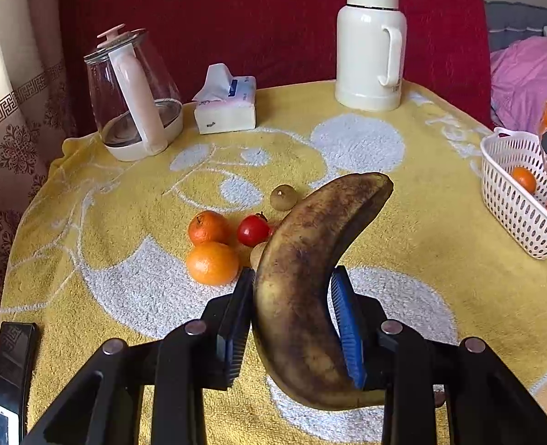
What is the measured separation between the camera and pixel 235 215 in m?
0.293

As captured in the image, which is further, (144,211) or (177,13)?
(177,13)

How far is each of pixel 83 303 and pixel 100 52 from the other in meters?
0.318

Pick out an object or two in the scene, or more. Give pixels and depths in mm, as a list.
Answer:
- banana [310,265]: 103 mm
- table [432,184]: 293 mm

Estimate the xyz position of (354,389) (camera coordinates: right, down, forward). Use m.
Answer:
(0.027, 0.058, 0.082)

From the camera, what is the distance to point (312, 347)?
0.087 metres

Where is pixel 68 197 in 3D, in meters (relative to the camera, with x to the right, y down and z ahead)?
(-0.315, -0.031, 0.345)

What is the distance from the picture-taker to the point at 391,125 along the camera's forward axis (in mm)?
384

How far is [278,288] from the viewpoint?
98 millimetres

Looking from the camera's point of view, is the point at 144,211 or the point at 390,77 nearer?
the point at 144,211

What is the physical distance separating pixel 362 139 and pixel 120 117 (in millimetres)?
355

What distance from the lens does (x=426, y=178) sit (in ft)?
0.987

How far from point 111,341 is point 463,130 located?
50.9 centimetres

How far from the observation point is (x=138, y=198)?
0.321 metres

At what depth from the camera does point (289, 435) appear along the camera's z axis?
0.145 m

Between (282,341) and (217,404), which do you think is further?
(217,404)

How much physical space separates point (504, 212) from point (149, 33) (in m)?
1.023

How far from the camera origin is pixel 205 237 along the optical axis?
0.245 m
